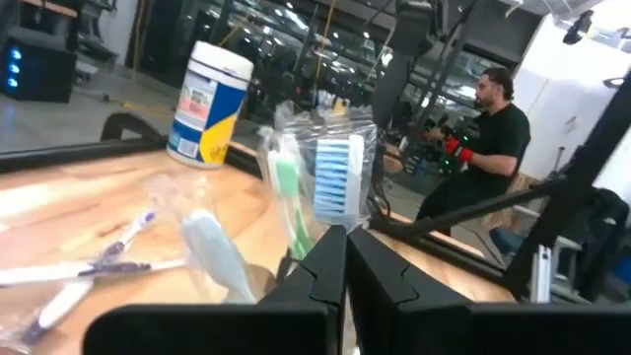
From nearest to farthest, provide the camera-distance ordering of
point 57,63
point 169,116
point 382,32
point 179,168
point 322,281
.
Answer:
point 322,281 < point 179,168 < point 57,63 < point 169,116 < point 382,32

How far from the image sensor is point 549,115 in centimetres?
417.6

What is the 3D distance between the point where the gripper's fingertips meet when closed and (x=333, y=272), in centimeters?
4.0

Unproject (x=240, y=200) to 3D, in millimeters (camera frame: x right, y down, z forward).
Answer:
(-128, 33, 530)

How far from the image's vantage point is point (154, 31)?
4.72 m

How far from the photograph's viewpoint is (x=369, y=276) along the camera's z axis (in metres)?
0.07

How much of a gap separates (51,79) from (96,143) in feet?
11.02

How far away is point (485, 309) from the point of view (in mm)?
35

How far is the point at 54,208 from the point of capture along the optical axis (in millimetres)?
332

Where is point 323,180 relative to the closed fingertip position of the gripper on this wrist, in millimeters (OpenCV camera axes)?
(-8, -19, 8)

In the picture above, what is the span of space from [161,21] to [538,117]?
5509mm

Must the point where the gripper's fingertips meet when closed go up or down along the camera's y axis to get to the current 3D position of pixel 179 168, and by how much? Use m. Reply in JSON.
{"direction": "up", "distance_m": 0.041}

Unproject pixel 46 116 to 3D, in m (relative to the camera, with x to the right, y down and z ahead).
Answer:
(-2.293, -0.541, 2.676)

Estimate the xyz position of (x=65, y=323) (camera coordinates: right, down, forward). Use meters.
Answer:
(-0.177, 0.101, 0.222)

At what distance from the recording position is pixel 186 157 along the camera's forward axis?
577 millimetres

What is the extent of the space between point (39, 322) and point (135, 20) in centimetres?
564.1

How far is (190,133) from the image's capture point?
56.7 cm

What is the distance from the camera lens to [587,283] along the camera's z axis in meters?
2.12

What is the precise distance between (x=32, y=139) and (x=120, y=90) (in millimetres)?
2202

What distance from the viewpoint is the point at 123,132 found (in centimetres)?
57.9

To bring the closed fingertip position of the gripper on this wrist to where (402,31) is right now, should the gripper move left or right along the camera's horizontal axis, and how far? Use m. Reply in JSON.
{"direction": "right", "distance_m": 0.143}

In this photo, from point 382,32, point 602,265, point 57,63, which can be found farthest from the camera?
point 382,32

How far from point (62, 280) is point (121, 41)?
17.971 feet

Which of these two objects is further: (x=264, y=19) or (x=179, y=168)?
(x=264, y=19)

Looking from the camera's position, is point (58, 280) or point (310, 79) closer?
point (58, 280)

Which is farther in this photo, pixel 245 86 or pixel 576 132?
pixel 576 132

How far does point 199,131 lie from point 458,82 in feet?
15.94
